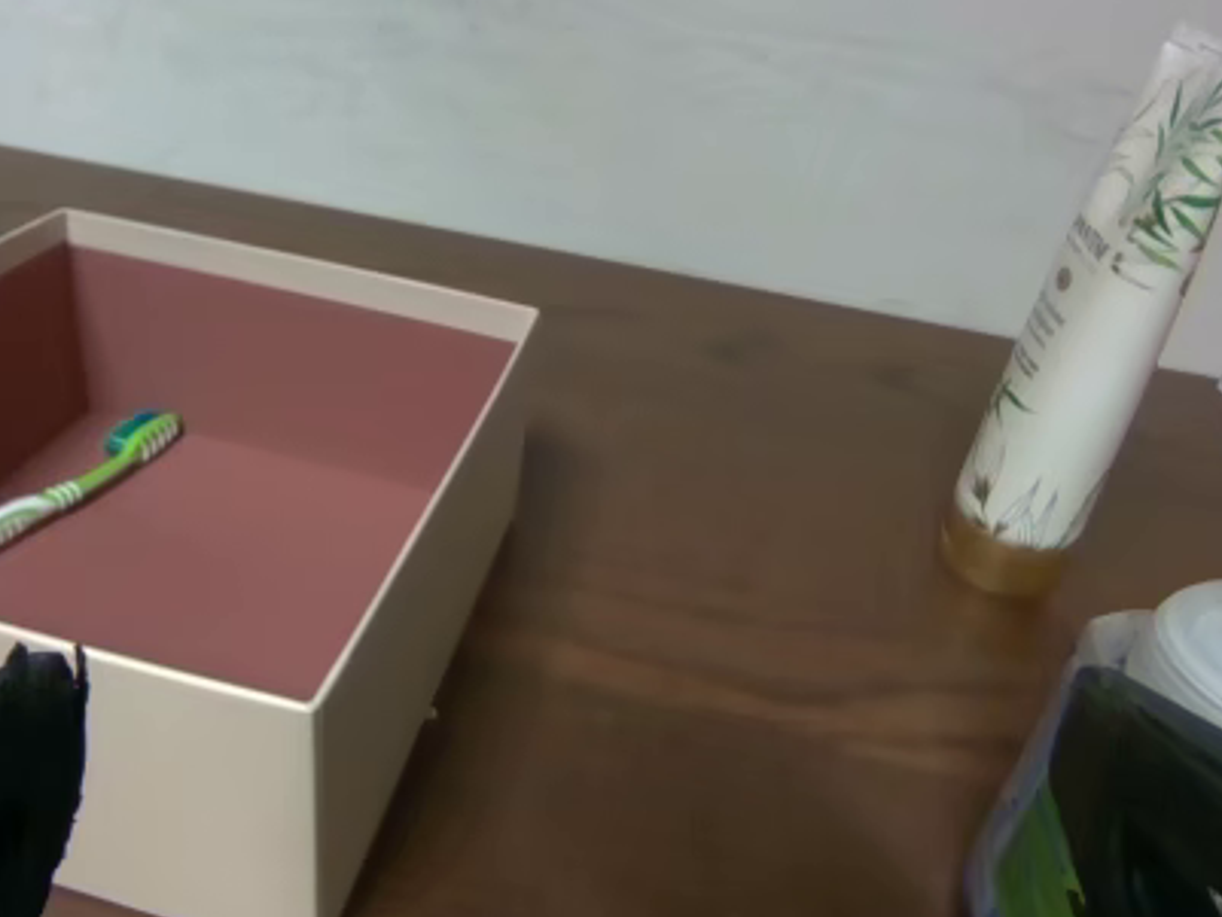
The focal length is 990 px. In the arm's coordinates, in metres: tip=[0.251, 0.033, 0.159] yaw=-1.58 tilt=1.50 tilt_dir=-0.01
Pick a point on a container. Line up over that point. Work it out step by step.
Container: at (208, 720)
Going straight down, the gripper lands: below the picture
Offset right in the picture ≈ -0.067 m
Offset up in the picture ≈ 0.075 m
Picture right, in the arm's axes = (cos(yaw), sin(yaw)) = (cos(-1.58), sin(-1.58)) = (-0.009, -1.000)
Picture up, in the arm's axes = (-sin(yaw), cos(yaw)) = (1.000, -0.009)
Move = offset right × picture right + offset up × picture up = -0.067 × (-0.009, -1.000) + 0.075 × (1.000, -0.009) = (0.076, 0.066) m
Target = tip + move = (0.251, 0.033) + (0.076, 0.066) = (0.327, 0.099) m
Length of the move = √(0.076² + 0.066²) = 0.101 m
Lined up before moving (within 0.02 m)? 0.101 ≥ 0.02, so no
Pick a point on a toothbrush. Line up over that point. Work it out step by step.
Toothbrush: at (25, 513)
Going straight down, the gripper lands: below the picture
Offset right in the picture ≈ -0.182 m
Offset up in the picture ≈ 0.214 m
Picture right, in the arm's axes = (cos(yaw), sin(yaw)) = (cos(-1.58), sin(-1.58)) = (-0.009, -1.000)
Picture up, in the arm's axes = (-sin(yaw), cos(yaw)) = (1.000, -0.009)
Move = offset right × picture right + offset up × picture up = -0.182 × (-0.009, -1.000) + 0.214 × (1.000, -0.009) = (0.216, 0.180) m
Target = tip + move = (0.251, 0.033) + (0.216, 0.180) = (0.467, 0.213) m
Length of the move = √(0.216² + 0.180²) = 0.281 m
Lined up before moving (within 0.02 m)? 0.281 ≥ 0.02, so no
